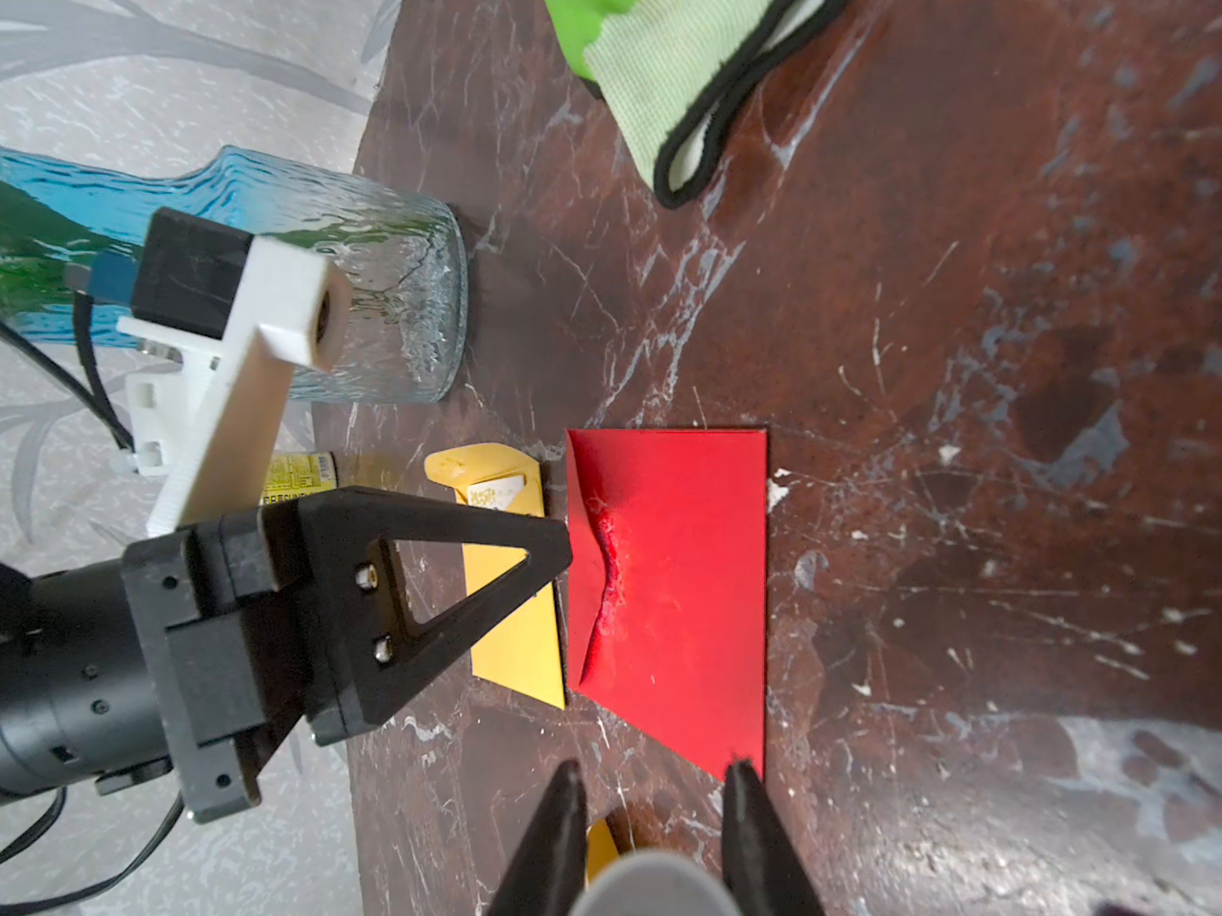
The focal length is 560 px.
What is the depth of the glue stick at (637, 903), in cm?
6.6
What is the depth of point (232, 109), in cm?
48.5
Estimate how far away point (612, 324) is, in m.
0.224
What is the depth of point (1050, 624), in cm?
11.5
